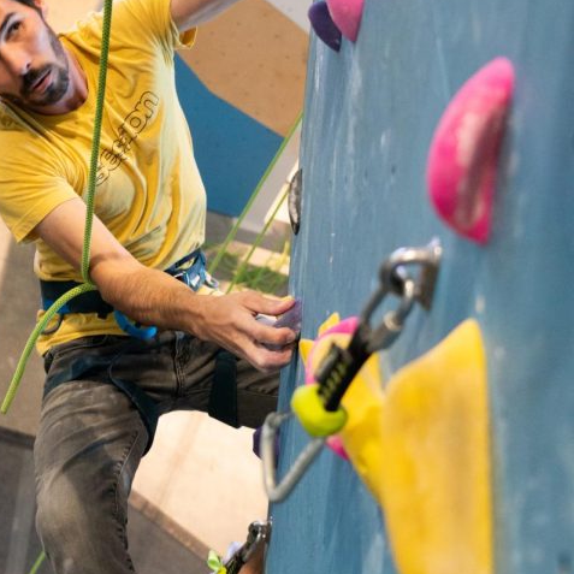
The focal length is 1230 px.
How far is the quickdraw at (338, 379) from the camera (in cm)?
66.7
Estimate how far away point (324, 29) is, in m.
1.199
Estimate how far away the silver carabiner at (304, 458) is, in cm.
72.4
